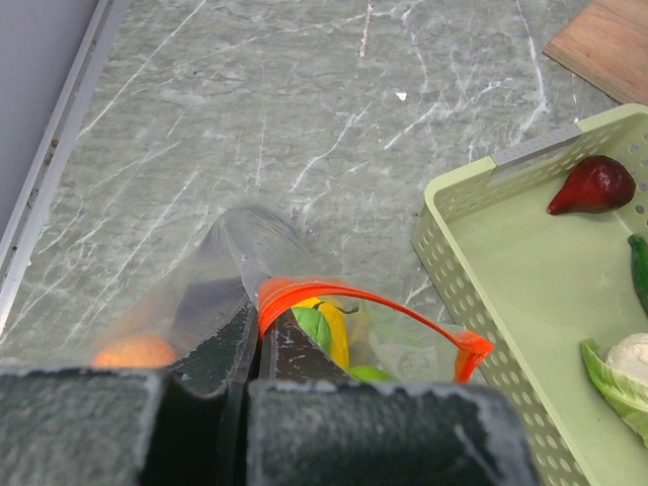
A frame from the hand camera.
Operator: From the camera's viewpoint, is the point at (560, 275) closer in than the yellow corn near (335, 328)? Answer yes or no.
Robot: no
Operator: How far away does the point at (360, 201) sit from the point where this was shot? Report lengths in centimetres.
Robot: 41.4 centimetres
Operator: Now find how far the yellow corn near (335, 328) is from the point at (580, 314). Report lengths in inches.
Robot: 9.0 inches
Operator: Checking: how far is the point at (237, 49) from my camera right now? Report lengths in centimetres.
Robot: 47.5 centimetres
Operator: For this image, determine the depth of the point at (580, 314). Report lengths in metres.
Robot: 0.385 metres
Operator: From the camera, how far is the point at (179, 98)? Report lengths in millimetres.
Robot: 445 millimetres
